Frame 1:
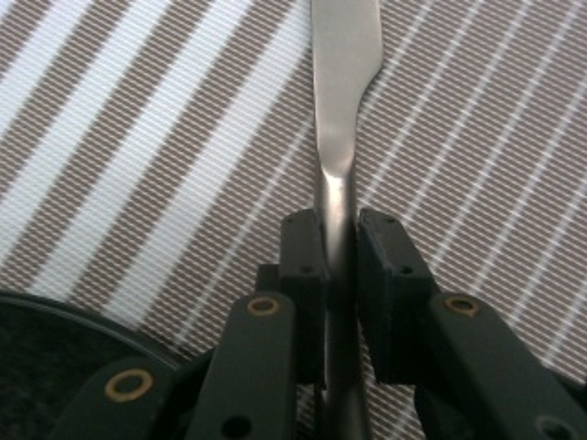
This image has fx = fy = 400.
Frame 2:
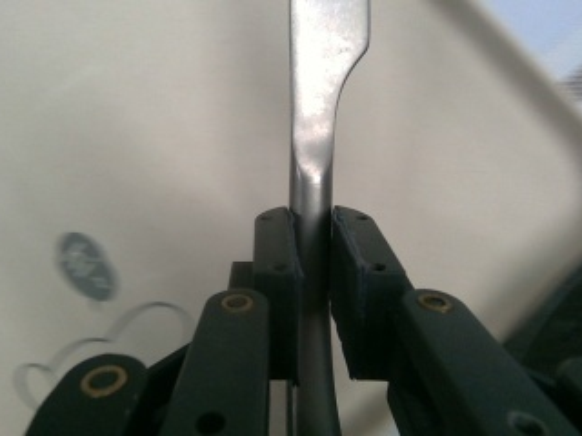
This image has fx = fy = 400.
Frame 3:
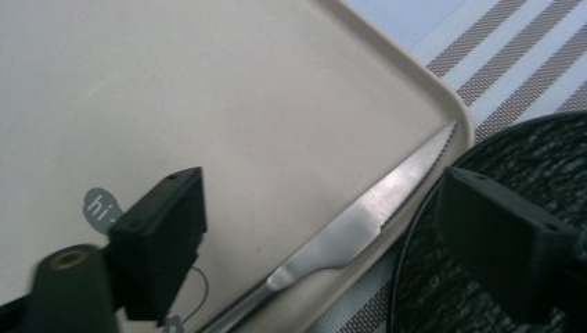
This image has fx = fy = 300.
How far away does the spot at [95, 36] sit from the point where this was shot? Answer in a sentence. Seen from the camera, the spot at [95, 36] lies at a depth of 195 millimetres.
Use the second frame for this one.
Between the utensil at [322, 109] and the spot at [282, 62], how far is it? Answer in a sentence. Measured point to point, the spot at [282, 62] and the utensil at [322, 109] are 78 millimetres apart.
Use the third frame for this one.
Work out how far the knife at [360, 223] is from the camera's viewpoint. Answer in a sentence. The knife at [360, 223] lies at roughly 157 millimetres from the camera.
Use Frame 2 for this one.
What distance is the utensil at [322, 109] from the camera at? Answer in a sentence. From where the picture was taken, the utensil at [322, 109] is about 95 millimetres away.
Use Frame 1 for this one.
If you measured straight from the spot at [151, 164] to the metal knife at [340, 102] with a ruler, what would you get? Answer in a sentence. Measured in 3D, the distance from the spot at [151, 164] to the metal knife at [340, 102] is 60 millimetres.
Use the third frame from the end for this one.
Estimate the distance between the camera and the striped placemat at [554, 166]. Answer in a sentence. The distance from the camera to the striped placemat at [554, 166] is 111 millimetres.
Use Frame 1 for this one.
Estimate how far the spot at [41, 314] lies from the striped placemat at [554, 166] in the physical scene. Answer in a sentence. The 3D distance between the striped placemat at [554, 166] and the spot at [41, 314] comes to 138 millimetres.
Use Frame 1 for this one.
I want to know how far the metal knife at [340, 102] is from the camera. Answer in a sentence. Judging by eye, the metal knife at [340, 102] is 95 millimetres from the camera.
